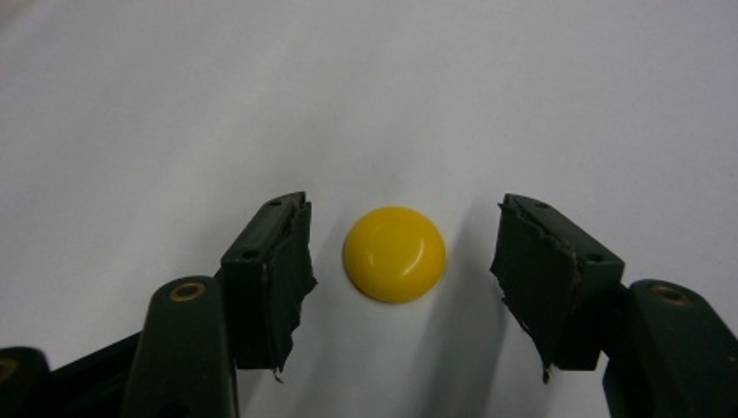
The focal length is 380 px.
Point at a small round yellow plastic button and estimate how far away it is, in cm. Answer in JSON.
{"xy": [394, 255], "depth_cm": 10.8}
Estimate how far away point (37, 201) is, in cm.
12.1
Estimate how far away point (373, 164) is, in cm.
12.7
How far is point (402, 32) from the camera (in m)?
0.152
